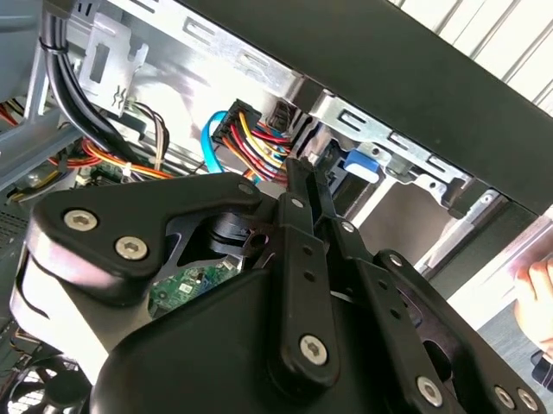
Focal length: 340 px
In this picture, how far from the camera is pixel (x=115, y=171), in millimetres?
About 321 millimetres.
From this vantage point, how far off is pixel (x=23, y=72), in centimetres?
About 25.4 centimetres.
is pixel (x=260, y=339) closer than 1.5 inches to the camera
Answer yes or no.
No.
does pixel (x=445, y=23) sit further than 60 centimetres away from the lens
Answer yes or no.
No.
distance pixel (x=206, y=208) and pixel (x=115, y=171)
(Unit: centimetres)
About 26.3 centimetres.
